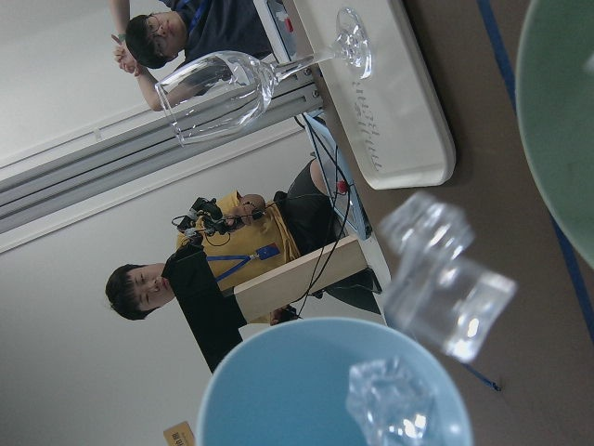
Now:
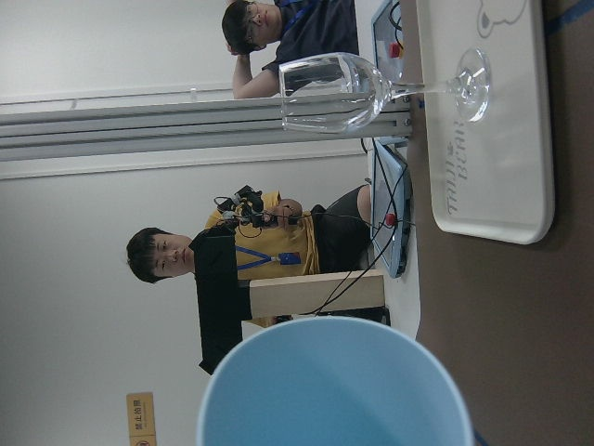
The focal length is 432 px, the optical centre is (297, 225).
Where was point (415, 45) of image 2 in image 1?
[297, 17]
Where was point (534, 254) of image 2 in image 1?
[453, 189]
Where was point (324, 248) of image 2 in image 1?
[297, 231]
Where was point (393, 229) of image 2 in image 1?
[347, 194]
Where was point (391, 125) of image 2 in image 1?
[301, 102]
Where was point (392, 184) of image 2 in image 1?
[332, 152]
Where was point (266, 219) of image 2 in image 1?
[230, 223]
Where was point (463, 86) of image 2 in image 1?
[345, 47]
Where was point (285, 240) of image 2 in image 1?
[257, 235]
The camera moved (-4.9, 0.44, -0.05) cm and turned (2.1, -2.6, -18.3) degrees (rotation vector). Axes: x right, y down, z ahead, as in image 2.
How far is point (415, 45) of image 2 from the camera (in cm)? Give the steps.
Match in image 1: (297, 17)
Lens distortion: small
With the camera's turn undone = (297, 17) rotated by (-2.1, 2.6, 18.3) degrees = (378, 48)
Parallax in x = 378 - 415 = -37 px
Pixels from centre = 378 - 297 = 81 px
Depth = (focal length · move right - pixels from centre · move ahead) / parallax = (432 · (-4.9) - 81 · (-0.05)) / (-37) = (-2116.8 - (-4.05)) / (-37) = -2112.75 / (-37) = 57.1 cm
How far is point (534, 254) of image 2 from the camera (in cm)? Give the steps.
Match in image 1: (453, 189)
Lens distortion: small
With the camera's turn undone = (453, 189) rotated by (-2.1, 2.6, 18.3) degrees = (476, 259)
Parallax in x = 476 - 534 = -58 px
Pixels from centre = 476 - 297 = 179 px
Depth = (focal length · move right - pixels from centre · move ahead) / parallax = (432 · (-4.9) - 179 · (-0.05)) / (-58) = (-2116.8 - (-8.95)) / (-58) = -2107.85 / (-58) = 36.3 cm
